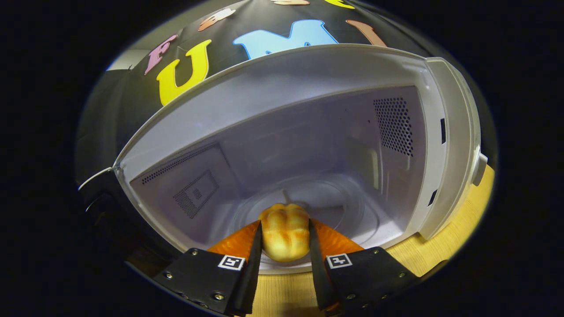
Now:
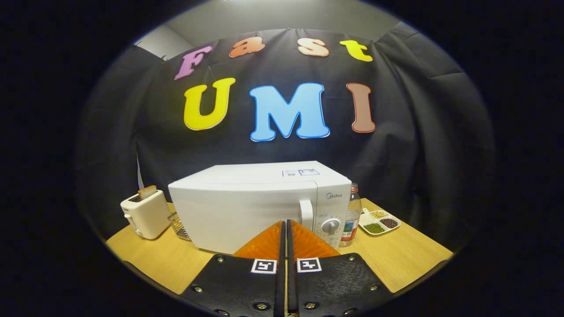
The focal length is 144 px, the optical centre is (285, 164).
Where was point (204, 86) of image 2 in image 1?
[176, 60]
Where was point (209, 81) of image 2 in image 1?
[180, 55]
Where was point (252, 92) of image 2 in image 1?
[236, 41]
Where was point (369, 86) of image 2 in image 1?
[367, 24]
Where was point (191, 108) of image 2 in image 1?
[165, 87]
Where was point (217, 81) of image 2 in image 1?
[190, 49]
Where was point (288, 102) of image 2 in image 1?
[287, 37]
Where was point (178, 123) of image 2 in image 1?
[155, 108]
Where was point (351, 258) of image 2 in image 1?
on the gripper
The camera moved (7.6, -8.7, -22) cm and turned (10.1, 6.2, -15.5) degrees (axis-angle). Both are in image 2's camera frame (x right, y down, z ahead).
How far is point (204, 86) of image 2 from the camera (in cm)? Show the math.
Match in image 1: (176, 60)
Lens distortion: too large to triangulate
Depth ≈ 57.1 cm
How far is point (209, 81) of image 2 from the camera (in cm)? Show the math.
Match in image 1: (180, 55)
Lens distortion: too large to triangulate
Depth ≈ 57.4 cm
